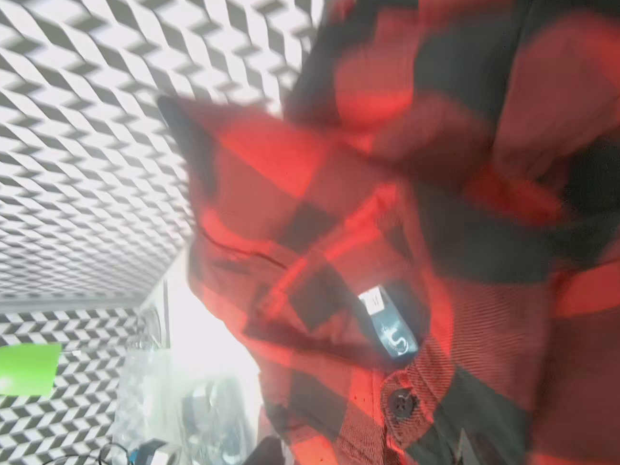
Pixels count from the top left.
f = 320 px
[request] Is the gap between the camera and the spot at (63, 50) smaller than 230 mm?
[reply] Nope
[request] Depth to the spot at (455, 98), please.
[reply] About 124 mm
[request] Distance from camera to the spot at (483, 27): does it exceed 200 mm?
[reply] Nope
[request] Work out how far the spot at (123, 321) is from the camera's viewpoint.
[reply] About 834 mm
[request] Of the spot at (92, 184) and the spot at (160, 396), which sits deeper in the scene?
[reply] The spot at (160, 396)
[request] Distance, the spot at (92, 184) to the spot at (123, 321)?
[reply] About 492 mm
